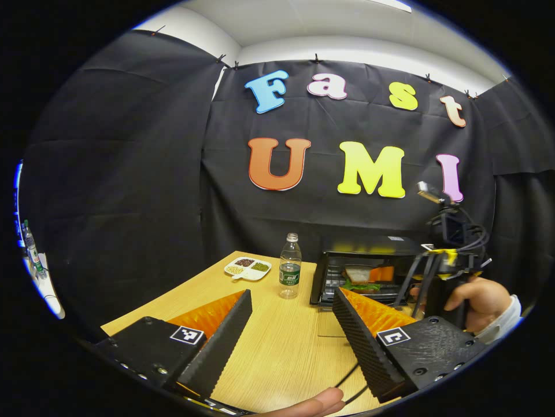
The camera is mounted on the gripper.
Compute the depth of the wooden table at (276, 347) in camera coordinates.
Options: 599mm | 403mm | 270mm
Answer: 270mm
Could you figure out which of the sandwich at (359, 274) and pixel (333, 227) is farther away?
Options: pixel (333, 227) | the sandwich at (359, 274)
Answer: pixel (333, 227)
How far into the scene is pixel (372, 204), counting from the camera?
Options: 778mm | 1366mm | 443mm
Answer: 778mm
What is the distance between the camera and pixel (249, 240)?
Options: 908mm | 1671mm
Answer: 908mm
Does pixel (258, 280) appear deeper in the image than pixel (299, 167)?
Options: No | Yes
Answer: No
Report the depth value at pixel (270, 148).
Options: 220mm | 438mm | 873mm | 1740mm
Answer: 873mm
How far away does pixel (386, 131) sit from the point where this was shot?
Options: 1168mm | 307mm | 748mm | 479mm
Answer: 748mm
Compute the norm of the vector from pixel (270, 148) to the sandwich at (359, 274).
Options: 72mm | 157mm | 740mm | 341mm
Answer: 740mm
